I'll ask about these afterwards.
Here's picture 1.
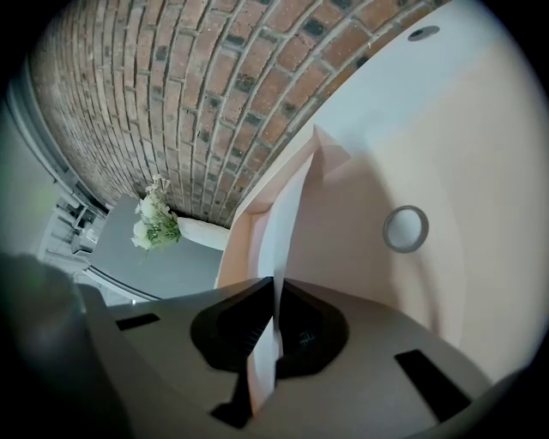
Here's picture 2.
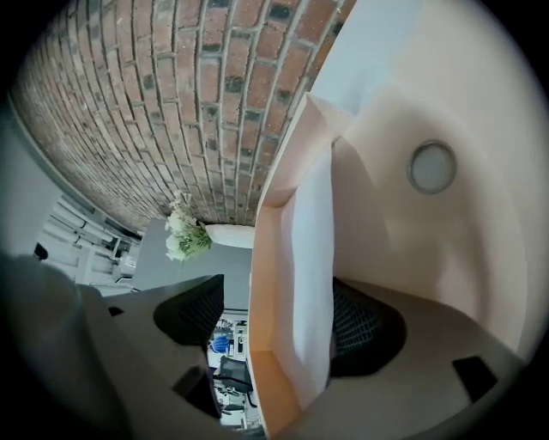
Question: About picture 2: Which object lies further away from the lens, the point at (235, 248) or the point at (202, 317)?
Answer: the point at (235, 248)

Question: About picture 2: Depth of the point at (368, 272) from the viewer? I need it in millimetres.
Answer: 75 millimetres

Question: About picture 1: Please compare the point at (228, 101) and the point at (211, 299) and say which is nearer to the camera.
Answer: the point at (211, 299)

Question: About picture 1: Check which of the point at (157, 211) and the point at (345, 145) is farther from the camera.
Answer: the point at (157, 211)

